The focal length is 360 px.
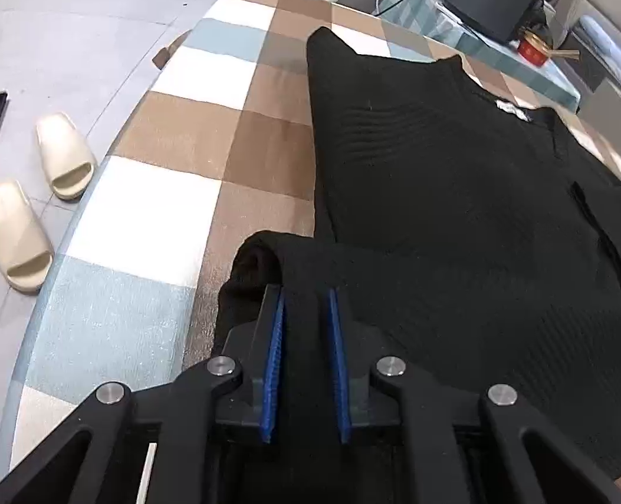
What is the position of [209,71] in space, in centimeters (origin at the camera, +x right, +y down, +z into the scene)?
(-7.9, -13.8, 25.0)

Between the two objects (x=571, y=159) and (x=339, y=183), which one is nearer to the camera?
(x=339, y=183)

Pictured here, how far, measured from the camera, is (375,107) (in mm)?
253

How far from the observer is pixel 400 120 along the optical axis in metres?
0.258

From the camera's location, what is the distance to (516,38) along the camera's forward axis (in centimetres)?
88.1

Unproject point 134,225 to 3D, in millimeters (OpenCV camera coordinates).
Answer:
(-91, -12, 173)

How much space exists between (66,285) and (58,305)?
11 millimetres

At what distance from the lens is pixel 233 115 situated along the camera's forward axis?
0.234m

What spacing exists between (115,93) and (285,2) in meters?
0.759

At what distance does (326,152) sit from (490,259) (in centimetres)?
12.8

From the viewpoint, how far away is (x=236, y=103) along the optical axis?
24.0cm

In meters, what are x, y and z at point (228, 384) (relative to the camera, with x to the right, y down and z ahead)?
(-0.018, 0.030, 0.076)

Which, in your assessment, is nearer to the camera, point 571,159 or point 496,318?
point 496,318

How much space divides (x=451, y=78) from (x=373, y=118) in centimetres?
16.2

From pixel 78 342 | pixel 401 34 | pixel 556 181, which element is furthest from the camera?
pixel 401 34

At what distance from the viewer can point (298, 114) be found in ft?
0.831

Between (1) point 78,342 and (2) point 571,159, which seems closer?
(1) point 78,342

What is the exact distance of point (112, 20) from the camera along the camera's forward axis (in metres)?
1.034

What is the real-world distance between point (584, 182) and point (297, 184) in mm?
350

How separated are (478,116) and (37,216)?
2.649 feet

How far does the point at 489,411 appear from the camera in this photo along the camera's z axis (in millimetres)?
64

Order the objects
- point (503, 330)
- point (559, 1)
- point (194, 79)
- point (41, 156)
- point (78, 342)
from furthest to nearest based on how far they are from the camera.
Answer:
point (559, 1) → point (41, 156) → point (194, 79) → point (503, 330) → point (78, 342)

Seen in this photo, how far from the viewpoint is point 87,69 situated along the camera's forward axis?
2.899 ft
